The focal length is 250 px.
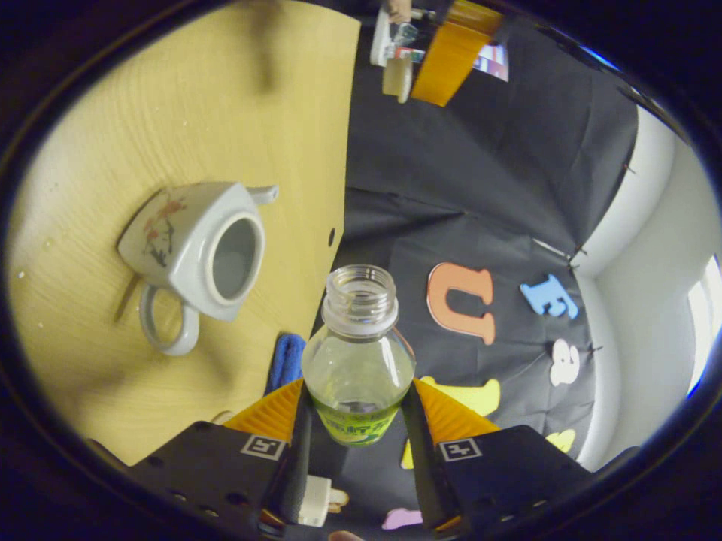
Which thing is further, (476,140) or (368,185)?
(368,185)

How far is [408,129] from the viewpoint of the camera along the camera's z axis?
77.5 cm

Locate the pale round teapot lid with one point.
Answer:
(398, 75)

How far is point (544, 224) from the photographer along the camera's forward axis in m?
1.115

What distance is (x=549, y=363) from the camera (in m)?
0.750

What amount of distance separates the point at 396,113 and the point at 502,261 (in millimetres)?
938

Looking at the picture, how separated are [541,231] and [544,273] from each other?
307mm

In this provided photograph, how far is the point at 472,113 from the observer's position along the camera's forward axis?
0.715 m

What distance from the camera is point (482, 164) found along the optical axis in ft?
2.829

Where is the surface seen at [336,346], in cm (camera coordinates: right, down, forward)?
(-1.1, 3.9, 10.4)

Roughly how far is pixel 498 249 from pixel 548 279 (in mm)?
423

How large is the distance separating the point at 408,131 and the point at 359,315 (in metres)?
0.958

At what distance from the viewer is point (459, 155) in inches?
33.18

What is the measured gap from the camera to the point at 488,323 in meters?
0.832

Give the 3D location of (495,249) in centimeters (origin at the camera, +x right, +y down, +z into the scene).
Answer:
(71.4, -12.9, 112.9)

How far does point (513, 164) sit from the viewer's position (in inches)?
32.63

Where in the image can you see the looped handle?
(161, 330)

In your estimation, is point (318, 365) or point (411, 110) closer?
point (318, 365)

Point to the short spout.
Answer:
[262,194]

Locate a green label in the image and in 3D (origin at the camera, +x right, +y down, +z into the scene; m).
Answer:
(357, 425), at (-0.002, 0.098, 0.108)

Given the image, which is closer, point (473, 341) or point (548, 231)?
point (473, 341)
